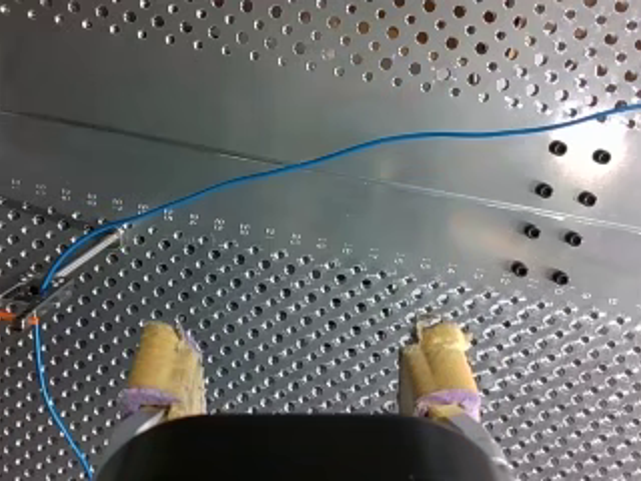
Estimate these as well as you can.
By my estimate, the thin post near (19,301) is 34.7 cm from the camera.
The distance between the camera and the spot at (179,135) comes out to 43.9 cm.
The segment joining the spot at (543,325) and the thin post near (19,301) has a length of 36.6 cm.
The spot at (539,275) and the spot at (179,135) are 28.4 cm apart.
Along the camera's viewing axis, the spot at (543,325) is 46.4 cm out.
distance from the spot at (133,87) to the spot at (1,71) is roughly 9.8 cm
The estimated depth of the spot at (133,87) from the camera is 43.1 cm.
